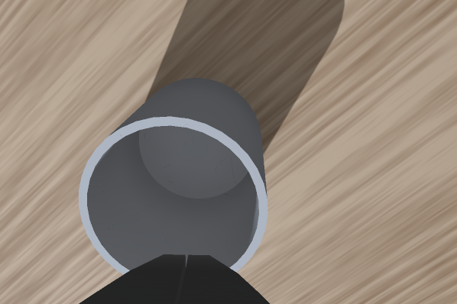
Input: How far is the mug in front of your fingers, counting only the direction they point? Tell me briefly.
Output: About 13.0 cm.
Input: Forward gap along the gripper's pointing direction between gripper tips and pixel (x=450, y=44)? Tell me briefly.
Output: Looks like 13.1 cm.
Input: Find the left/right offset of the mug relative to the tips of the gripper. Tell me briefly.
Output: Should be 1.7 cm to the left.
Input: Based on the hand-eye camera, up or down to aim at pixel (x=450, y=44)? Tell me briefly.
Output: Up, in the camera frame.
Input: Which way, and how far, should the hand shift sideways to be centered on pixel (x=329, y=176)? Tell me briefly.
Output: 6.1 cm to the right.
